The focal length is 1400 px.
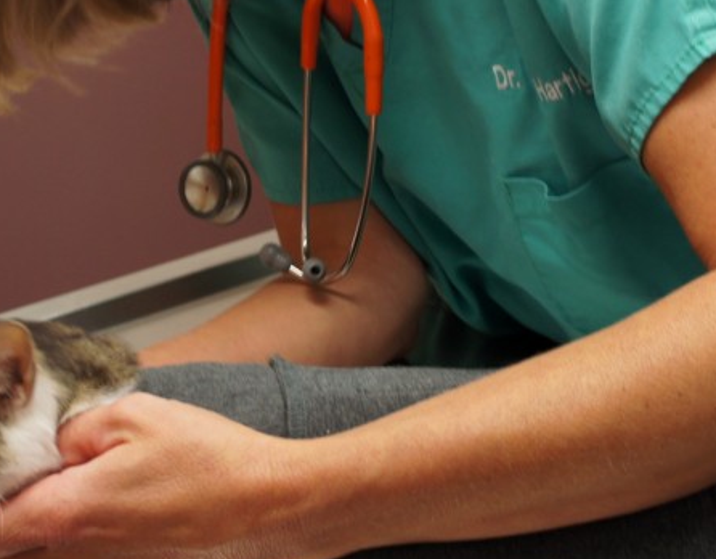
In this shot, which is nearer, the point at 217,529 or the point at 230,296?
the point at 217,529

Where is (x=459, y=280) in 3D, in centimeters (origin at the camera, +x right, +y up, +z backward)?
(7, 0, -103)

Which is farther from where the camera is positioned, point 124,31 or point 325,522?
point 124,31

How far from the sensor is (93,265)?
2.15 m

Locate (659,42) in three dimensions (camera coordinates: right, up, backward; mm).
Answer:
(150, 118, -705)

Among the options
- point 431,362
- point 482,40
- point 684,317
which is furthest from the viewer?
point 431,362

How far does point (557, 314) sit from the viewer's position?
0.94 metres

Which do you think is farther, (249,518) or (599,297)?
(599,297)

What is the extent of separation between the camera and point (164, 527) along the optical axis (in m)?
0.69

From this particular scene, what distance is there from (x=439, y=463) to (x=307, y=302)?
365mm

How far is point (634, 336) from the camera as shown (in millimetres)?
690

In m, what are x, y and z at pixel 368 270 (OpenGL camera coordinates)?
(0.01, 0.01, -1.06)

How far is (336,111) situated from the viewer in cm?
103

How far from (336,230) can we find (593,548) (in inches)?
16.8

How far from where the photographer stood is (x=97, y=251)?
84.3 inches

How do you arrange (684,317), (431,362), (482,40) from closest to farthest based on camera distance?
(684,317) < (482,40) < (431,362)

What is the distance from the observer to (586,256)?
34.6 inches

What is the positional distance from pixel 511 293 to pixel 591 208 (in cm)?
14

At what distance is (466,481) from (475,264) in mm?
348

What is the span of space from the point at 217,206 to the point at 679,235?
0.34m

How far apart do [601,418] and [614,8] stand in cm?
21

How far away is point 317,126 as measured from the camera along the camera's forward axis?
104 cm

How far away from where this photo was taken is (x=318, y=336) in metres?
1.01
